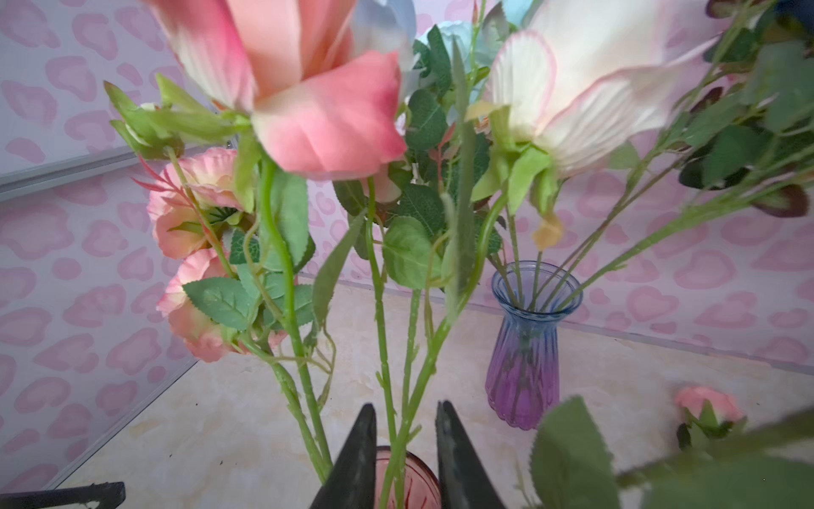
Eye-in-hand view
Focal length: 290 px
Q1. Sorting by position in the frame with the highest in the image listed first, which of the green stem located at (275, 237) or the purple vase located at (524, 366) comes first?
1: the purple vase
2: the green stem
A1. 2

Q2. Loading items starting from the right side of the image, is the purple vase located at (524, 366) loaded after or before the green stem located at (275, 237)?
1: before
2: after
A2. 1

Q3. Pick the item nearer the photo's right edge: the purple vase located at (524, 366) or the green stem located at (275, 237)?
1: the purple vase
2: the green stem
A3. 1

